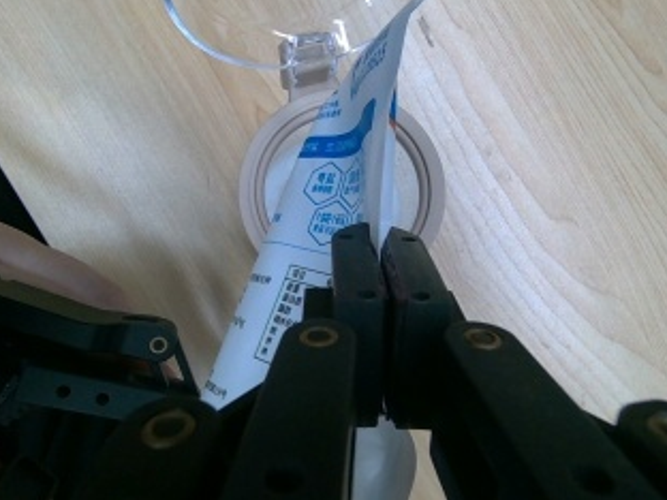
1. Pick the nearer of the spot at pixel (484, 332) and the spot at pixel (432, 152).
the spot at pixel (484, 332)
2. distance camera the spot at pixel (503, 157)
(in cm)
27.5 centimeters
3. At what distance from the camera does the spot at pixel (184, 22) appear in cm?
26.4 centimeters
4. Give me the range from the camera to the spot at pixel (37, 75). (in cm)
25.8 centimeters
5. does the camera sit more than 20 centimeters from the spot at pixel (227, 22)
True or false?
true
